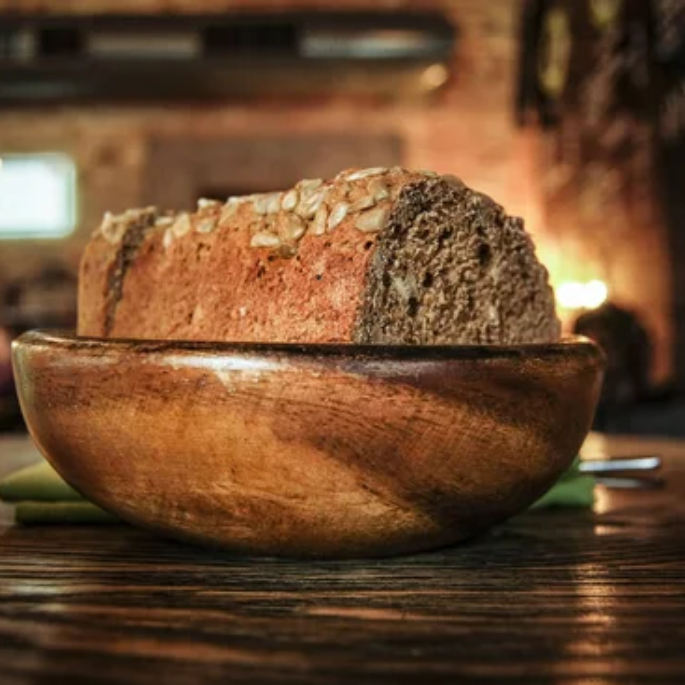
Query: What's the distance from my viewpoint to the loaf of bread?
Result: around 34.8 cm
Query: Need depth of the wooden bowl from the camera.
Result: around 30.3 cm
Query: distance from the surface at (x=146, y=430) to the surface at (x=293, y=293)?
Result: around 6.8 cm
Query: Does the green cloth napkin or the surface at (x=146, y=430) sit farther from the camera?
Result: the green cloth napkin
Query: Where along the depth axis is the surface at (x=279, y=256), counting from the camera?
Result: around 36.3 cm
Query: Straight-line distance, the loaf of bread near (x=321, y=265) to the wooden bowl near (x=310, y=437)?
Result: around 6.7 cm
Query: Of the surface at (x=293, y=293) and the surface at (x=234, y=400), which lies nearer to the camera?
Result: the surface at (x=234, y=400)
